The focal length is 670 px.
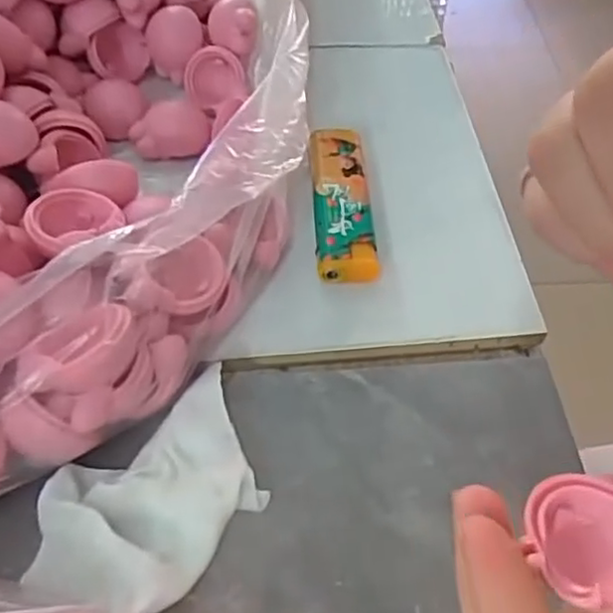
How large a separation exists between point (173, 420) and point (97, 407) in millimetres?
24

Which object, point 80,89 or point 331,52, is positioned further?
point 331,52

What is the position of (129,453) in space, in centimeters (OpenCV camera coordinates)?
(-5.4, 4.5, 21.3)

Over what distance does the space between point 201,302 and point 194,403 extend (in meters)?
0.03

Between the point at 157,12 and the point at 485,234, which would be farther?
the point at 157,12

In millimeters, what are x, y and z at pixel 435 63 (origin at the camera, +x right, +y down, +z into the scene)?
(69, -129, 345)

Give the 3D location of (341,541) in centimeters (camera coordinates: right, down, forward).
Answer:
(1.1, 7.0, 20.2)

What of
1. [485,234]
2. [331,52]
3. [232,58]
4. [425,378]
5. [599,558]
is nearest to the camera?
[599,558]

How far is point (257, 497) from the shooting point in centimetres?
20.7

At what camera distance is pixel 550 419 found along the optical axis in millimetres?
223

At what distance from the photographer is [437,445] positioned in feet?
0.72

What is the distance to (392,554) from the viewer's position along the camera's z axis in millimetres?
200

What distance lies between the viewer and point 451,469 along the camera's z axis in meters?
0.22

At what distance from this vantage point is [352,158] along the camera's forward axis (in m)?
0.28

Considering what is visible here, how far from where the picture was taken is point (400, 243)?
26.8 centimetres

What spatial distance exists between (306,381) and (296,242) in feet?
0.20

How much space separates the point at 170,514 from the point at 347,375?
2.91 inches

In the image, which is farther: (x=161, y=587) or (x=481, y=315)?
(x=481, y=315)

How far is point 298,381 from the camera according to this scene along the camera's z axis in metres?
0.23

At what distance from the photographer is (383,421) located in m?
0.23

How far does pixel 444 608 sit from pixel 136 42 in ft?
0.89

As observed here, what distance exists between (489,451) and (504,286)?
69 mm

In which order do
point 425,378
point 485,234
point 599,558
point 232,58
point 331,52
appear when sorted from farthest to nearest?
point 331,52, point 232,58, point 485,234, point 425,378, point 599,558
